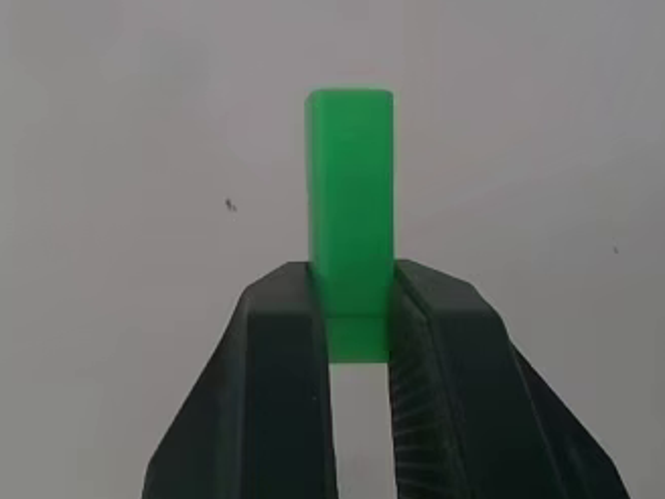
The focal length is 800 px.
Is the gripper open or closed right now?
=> It looks closed on an object, with a finger against each side of it.
What's the range from the camera to the spot at x=497, y=362?
=> About 74 millimetres from the camera.
Tell me the distance from the camera to the spot at x=495, y=426.
=> The spot at x=495, y=426 sits about 68 millimetres away.
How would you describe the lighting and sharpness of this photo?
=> Dim, flat lighting and slightly blurry.
Work out which of the point located at x=349, y=193 and the spot at x=461, y=497 is closer to the camera.
=> I'd say the spot at x=461, y=497.
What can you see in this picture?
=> A green rectangular block, two dark gripper fingers, and a pale surface with a few small dark marks.
